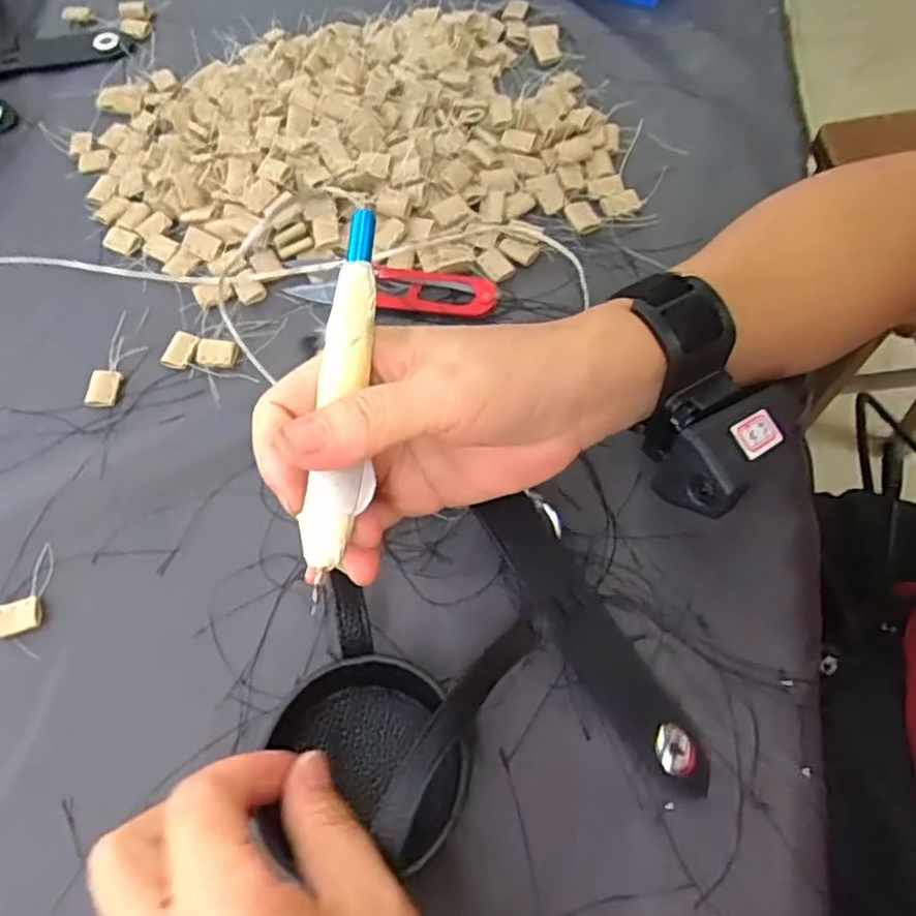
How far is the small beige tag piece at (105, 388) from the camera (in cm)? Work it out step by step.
Opposite edges: (87, 388), (120, 388)
Real size: about 1.8 cm
Size in the image = 120 - 87 = 33 px
Focal length: about 700 px
Distance = focal length * real size / size in the image = 700 * 1.8 / 33 = 38.2 cm
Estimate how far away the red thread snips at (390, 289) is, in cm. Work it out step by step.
Opposite edges: (291, 287), (495, 309)
Real size: about 11.2 cm
Size in the image = sqrt((495 - 291)^2 + (309 - 287)^2) = 205 px
Distance = focal length * real size / size in the image = 700 * 11.2 / 205 = 38.2 cm
